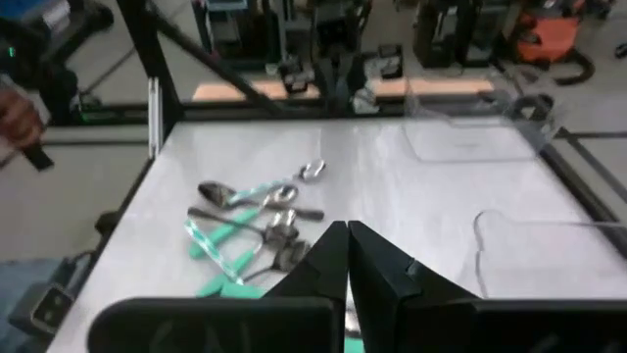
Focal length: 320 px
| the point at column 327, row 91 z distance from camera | 17 inches |
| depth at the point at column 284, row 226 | 18 inches |
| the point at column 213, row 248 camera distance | 17 inches |
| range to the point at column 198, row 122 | 27 inches |
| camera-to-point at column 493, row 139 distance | 24 inches |
